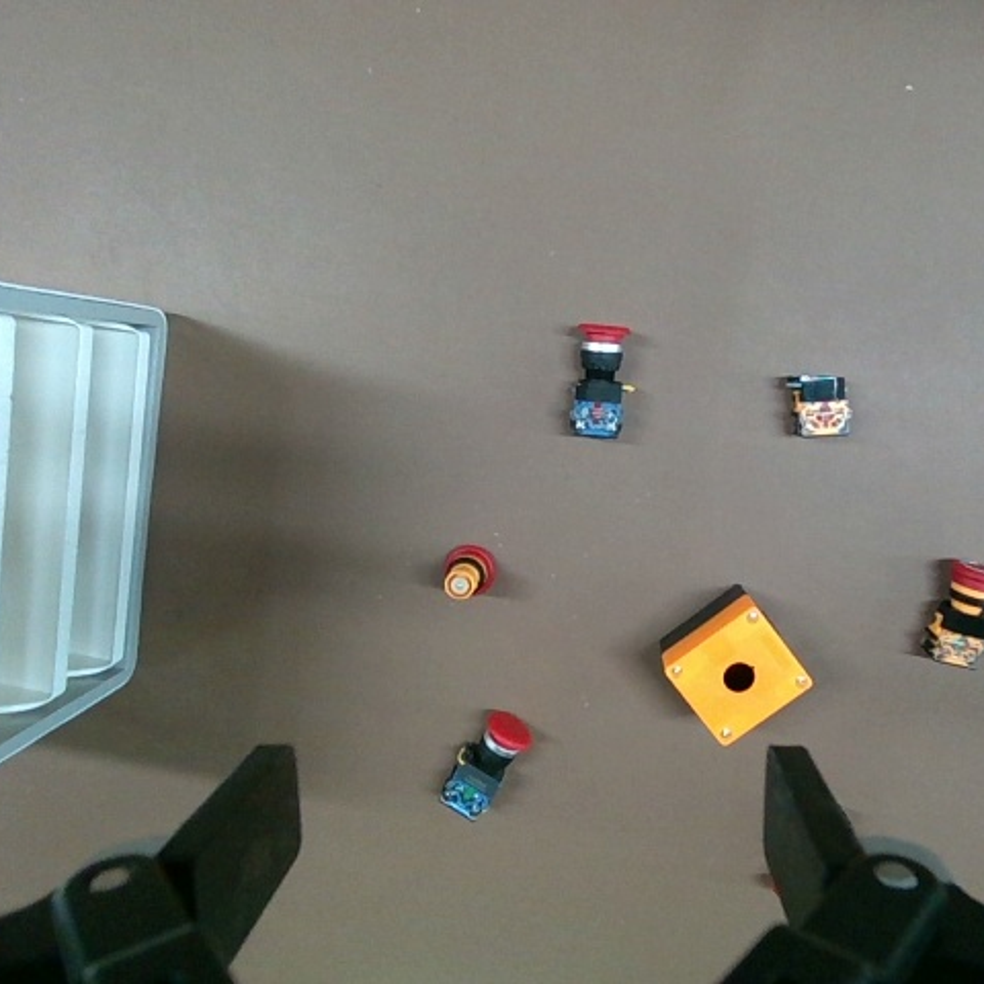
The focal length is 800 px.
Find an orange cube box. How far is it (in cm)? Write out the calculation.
Location: (726, 657)
Edges: (694, 616), (769, 716)
Span in the image = √((769 - 694)² + (716 - 616)²) = 125 px
Physical span ≈ 8.7 cm
Depth = focal length × physical span / span in the image = 800 × 8.7 / 125 = 55.7 cm
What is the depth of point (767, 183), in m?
0.555
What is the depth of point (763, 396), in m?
0.578
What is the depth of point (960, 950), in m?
0.100
